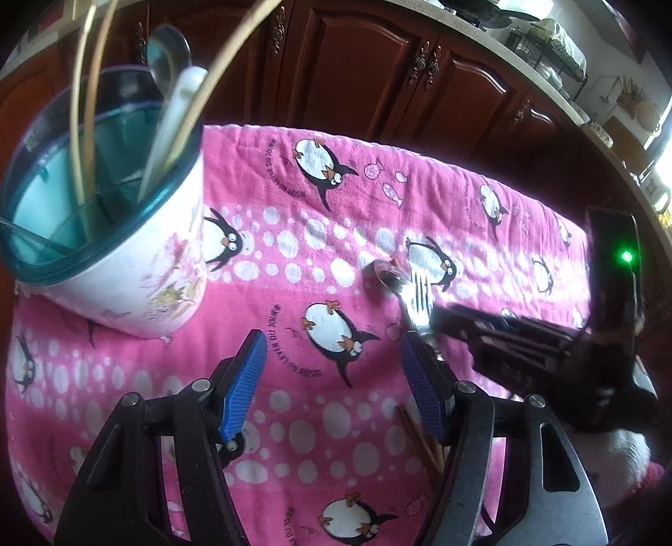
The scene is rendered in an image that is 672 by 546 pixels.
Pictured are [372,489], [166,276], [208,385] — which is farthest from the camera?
[372,489]

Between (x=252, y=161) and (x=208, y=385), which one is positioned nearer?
(x=208, y=385)

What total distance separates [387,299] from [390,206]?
0.082 m

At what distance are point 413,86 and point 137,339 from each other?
33.80 inches

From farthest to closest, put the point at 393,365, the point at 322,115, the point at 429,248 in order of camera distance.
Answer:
the point at 322,115
the point at 429,248
the point at 393,365

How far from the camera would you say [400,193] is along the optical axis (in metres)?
0.221

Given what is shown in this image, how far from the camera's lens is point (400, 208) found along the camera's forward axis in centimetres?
22.3

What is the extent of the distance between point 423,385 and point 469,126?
960 millimetres

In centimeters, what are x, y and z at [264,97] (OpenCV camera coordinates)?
(-19.9, -52.3, 61.6)

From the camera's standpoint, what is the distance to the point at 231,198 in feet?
0.643

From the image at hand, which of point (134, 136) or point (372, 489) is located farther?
point (372, 489)

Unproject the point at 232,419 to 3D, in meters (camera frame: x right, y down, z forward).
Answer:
(-0.033, 0.048, 0.072)

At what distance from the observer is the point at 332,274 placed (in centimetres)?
20.0

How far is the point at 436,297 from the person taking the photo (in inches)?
8.44

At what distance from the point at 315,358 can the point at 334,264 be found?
0.248 feet

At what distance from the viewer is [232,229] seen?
198 millimetres

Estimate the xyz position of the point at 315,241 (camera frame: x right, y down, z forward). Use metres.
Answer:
(-0.014, -0.027, 0.207)

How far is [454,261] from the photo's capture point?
233mm

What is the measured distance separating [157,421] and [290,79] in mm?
792

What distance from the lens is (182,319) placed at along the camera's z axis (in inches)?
5.97

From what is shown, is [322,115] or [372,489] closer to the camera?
[372,489]

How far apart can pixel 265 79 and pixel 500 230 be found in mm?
704

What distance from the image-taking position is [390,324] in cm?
19.2
